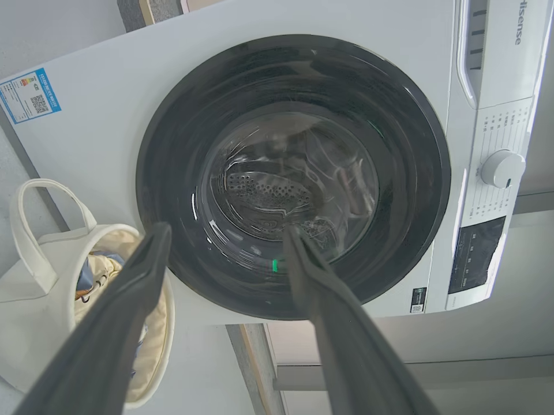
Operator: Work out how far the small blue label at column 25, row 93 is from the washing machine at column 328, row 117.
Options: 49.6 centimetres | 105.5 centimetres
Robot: 49.6 centimetres
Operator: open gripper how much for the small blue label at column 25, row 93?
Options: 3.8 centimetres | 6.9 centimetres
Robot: 6.9 centimetres
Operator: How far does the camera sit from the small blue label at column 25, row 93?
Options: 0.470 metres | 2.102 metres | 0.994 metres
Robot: 0.470 metres
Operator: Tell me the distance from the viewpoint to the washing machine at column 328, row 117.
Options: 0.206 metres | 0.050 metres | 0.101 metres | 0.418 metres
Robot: 0.418 metres
